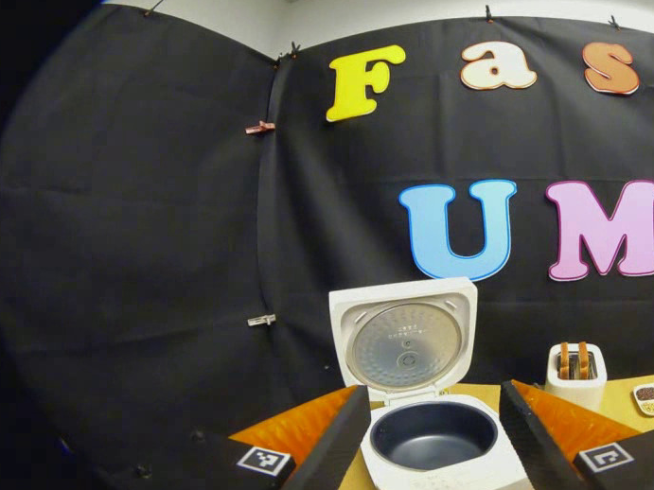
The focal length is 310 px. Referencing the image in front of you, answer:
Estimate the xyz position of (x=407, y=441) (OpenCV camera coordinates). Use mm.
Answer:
(112, 408, 431)

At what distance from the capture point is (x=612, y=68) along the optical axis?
450mm

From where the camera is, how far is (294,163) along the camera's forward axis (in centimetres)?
101.8

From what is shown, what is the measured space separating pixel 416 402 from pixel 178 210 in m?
0.791

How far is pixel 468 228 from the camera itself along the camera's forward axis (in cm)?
73.8

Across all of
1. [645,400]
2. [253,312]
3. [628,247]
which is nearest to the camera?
[645,400]

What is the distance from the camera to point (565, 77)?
55.0 centimetres

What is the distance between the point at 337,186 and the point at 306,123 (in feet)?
1.017

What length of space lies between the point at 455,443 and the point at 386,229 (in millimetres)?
652

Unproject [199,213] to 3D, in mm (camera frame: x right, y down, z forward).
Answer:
(-392, -104, 852)

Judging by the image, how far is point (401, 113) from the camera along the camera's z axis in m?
0.830

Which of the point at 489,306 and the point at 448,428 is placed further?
the point at 489,306

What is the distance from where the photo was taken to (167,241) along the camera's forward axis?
0.758 m

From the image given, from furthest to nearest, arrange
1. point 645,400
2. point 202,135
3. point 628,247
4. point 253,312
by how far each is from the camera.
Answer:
point 253,312 > point 202,135 > point 628,247 > point 645,400

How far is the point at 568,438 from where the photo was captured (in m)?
0.058

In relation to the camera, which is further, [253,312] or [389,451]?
[253,312]

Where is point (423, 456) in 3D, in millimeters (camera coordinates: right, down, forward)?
(130, 425, 392)

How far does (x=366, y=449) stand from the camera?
1.179 ft

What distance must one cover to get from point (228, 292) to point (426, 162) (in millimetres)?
736

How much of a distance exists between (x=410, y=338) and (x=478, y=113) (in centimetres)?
71.5

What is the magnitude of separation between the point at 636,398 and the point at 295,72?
163.0 cm

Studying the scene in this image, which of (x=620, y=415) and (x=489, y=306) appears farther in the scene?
(x=489, y=306)

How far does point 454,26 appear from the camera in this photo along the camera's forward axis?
724 mm
